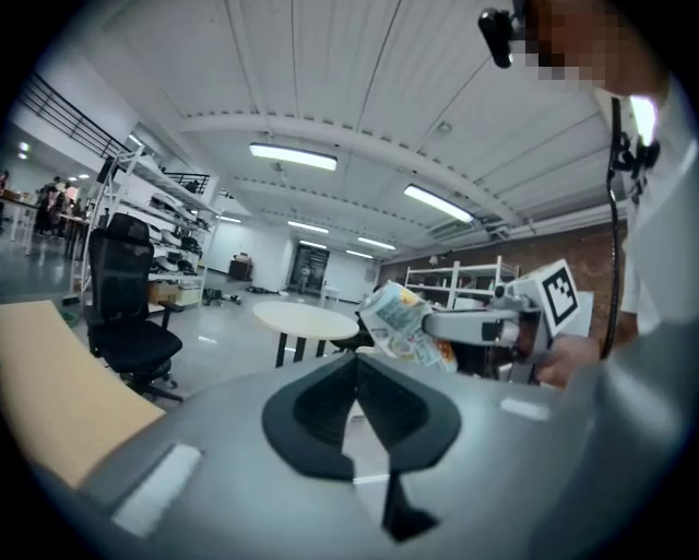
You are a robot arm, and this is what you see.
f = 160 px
**Question:** The surface at 284,242 is how far from the camera? Round it. Tell me briefly.
**Answer:** I'd estimate 4.6 m.

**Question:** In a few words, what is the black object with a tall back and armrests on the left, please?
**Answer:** An office chair

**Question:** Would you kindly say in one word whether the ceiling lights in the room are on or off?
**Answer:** On

**Question:** How far would I have to move to get from the spot at 404,325 to the surface at 338,331 in a straight line? Round it. Tell me briefly.
**Answer:** Around 1.1 m.

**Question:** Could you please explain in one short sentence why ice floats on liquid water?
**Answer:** Ice floats because it is less dense than liquid water.

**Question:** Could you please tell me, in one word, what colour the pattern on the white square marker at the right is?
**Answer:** Black

